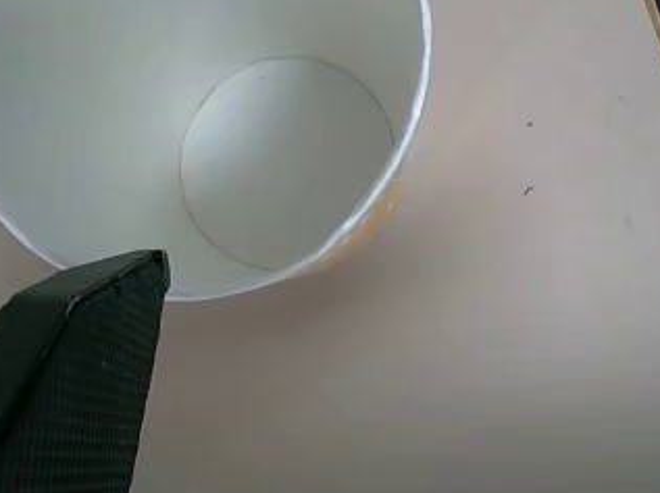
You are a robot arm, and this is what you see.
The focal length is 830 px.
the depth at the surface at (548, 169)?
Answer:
0.204 m
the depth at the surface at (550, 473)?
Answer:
0.201 m
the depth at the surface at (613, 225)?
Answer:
0.202 m
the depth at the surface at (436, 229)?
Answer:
0.208 m
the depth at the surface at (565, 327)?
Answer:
0.202 m
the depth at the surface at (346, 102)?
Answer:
0.207 m
